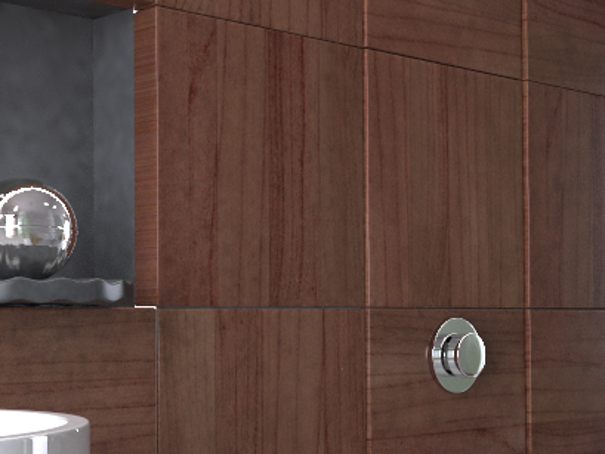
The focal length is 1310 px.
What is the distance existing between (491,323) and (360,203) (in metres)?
0.29

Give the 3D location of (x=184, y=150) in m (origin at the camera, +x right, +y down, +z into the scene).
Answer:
(-0.13, -0.08, 1.41)

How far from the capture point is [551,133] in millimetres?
1859

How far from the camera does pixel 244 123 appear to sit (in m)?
1.48

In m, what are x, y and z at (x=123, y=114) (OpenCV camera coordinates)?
(-0.19, -0.12, 1.44)

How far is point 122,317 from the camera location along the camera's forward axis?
134 cm

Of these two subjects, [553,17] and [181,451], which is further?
[553,17]

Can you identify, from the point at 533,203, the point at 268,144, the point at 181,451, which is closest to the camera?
the point at 181,451

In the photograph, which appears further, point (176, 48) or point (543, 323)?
point (543, 323)

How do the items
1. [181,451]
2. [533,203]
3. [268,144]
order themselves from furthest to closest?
1. [533,203]
2. [268,144]
3. [181,451]

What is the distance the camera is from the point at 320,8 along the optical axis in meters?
1.57

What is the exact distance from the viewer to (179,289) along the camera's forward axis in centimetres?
140

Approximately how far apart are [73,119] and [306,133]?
10.6 inches

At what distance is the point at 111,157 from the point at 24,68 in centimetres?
13

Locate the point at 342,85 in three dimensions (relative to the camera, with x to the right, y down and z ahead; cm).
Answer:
(5, -17, 159)

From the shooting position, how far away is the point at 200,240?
1.42m

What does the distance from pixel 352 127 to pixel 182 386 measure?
1.32 feet

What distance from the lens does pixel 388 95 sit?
5.37 feet

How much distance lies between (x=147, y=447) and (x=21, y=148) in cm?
34

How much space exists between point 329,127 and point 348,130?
0.03 meters

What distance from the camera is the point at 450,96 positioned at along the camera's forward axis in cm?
172

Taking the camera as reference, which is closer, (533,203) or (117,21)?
(117,21)

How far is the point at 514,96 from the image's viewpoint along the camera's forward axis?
71.5 inches
